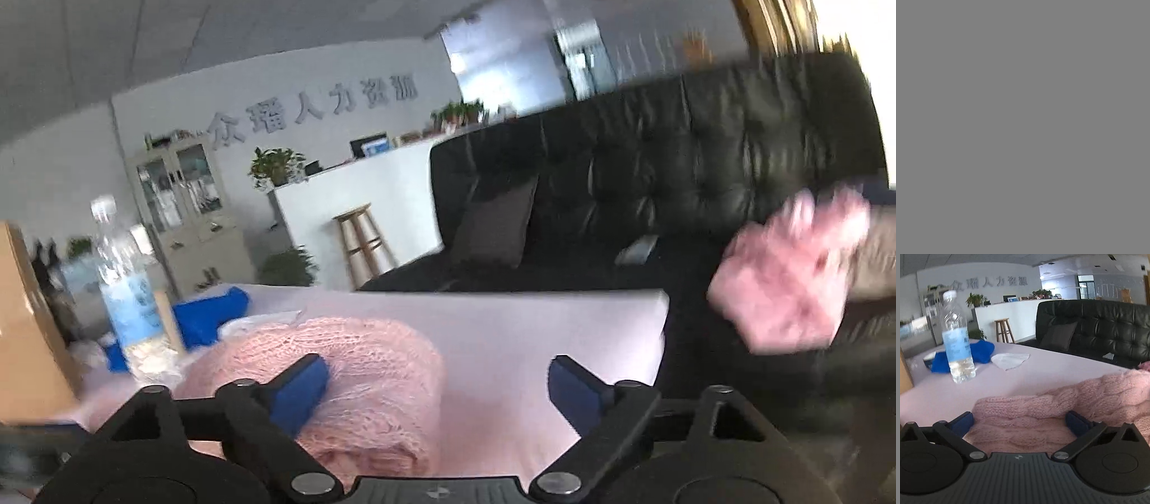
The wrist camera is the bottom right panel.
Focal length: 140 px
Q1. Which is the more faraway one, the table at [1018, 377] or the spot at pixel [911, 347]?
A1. spot at pixel [911, 347]

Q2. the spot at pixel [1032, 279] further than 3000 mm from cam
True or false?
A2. True

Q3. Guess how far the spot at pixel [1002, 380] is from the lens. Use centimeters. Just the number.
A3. 31.8

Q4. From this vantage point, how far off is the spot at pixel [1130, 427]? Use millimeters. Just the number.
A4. 76

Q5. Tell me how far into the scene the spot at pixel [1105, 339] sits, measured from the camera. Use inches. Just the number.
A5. 48.4

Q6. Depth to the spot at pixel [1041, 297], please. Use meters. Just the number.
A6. 3.565

